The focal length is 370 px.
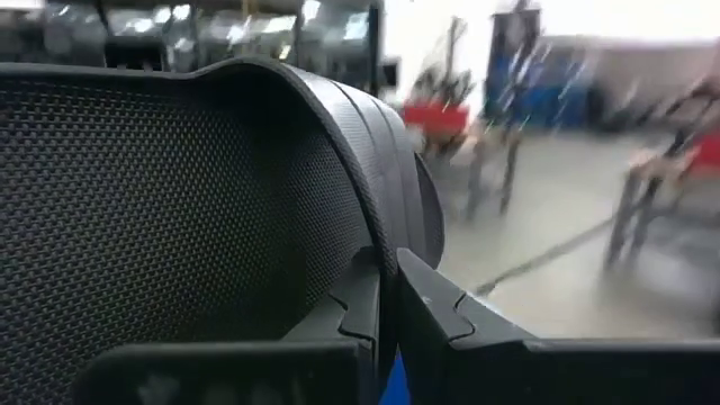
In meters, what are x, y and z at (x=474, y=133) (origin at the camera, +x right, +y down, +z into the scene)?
(1.100, -0.633, 3.479)

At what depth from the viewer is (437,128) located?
137.74 inches

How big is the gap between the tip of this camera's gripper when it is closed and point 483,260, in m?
3.00

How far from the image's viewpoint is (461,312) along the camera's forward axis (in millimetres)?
68

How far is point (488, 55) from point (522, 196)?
5.460ft

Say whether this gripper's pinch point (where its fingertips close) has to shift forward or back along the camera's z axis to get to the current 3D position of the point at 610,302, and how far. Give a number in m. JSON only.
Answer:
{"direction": "forward", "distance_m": 2.254}

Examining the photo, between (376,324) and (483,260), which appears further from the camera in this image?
(483,260)

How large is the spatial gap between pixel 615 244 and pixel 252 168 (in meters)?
3.43

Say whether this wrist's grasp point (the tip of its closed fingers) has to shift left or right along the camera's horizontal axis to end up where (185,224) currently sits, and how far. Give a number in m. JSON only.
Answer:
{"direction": "left", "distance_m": 0.065}

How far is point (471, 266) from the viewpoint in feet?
9.27

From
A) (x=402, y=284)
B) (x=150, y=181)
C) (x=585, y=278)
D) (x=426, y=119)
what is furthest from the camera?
(x=426, y=119)

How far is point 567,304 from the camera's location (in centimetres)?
234.1

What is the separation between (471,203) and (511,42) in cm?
172.0

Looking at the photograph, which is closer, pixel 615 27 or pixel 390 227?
pixel 390 227

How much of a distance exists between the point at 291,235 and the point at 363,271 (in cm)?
5.0

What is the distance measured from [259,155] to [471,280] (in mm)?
2704

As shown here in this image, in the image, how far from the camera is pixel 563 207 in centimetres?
401.8

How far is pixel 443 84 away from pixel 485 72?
1.459 ft

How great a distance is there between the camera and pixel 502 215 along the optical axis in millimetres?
3827

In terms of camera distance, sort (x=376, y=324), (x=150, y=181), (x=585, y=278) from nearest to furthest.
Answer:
(x=376, y=324), (x=150, y=181), (x=585, y=278)

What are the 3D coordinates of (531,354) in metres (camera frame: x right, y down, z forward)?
(0.018, 0.016, 0.037)

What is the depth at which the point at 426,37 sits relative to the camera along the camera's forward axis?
4037mm

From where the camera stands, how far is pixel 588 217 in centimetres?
372.5

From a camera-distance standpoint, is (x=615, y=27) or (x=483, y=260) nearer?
(x=483, y=260)

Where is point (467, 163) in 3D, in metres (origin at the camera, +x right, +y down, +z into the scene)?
(1.072, -0.357, 3.603)

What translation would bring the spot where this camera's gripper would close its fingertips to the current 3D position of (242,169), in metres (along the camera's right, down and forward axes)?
(-0.050, -0.029, 0.016)

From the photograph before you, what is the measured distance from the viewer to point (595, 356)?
36mm
